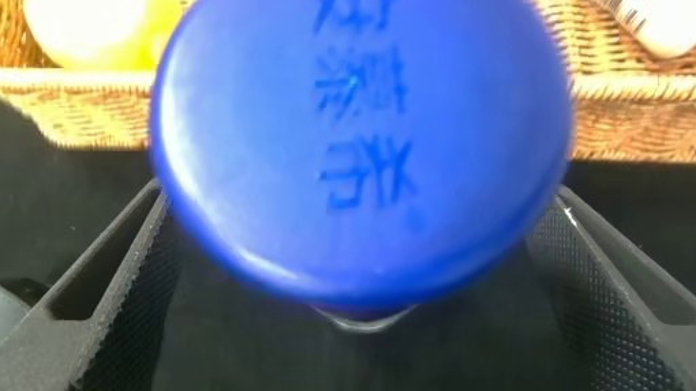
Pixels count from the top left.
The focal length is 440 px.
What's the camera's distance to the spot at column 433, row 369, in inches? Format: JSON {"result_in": 7.6}
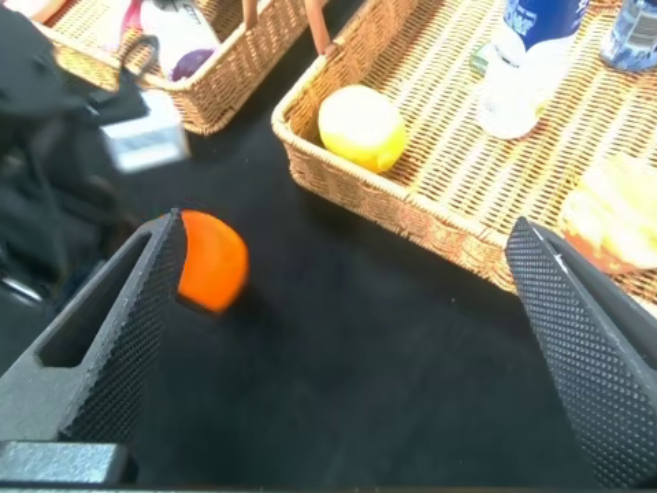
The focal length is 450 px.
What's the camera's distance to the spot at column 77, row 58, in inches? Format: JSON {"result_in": 18.0}
